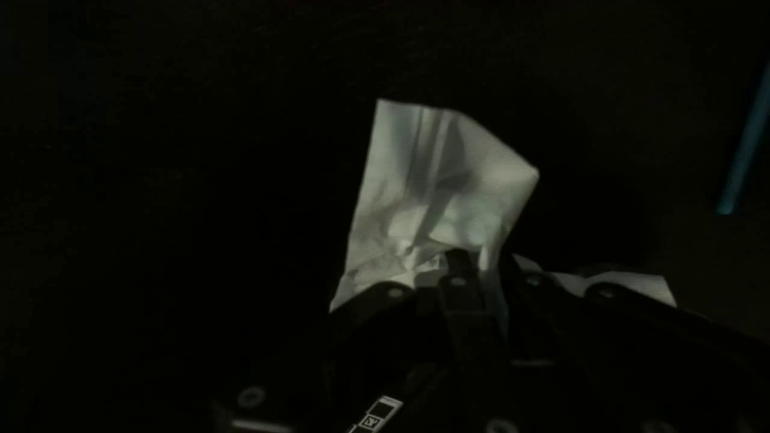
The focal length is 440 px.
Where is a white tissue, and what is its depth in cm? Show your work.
Position in the image: (447, 187)
Endpoints: (358, 202), (506, 236)
Apparent size = √((506 − 358)² + (236 − 202)²) = 152 px
Real size ≈ 5.5 cm
Distance = focal length × real size / apparent size = 440 × 5.5 / 152 = 15.9 cm
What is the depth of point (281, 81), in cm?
22.0
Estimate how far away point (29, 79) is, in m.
0.229
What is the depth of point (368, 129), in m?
0.235
